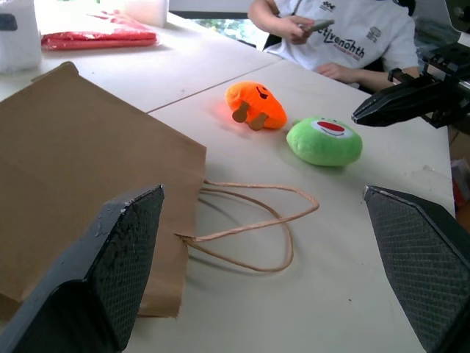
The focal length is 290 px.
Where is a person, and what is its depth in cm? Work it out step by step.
Location: (344, 37)
Opposite edges: (268, 45), (415, 45)
Span in pixels = 415 − 268 = 147 px
Physical span ≈ 46.5 cm
Depth = focal length × physical span / span in pixels = 290 × 46.5 / 147 = 91.7 cm
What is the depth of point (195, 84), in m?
0.466
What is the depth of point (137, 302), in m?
0.076
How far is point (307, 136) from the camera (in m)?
0.347
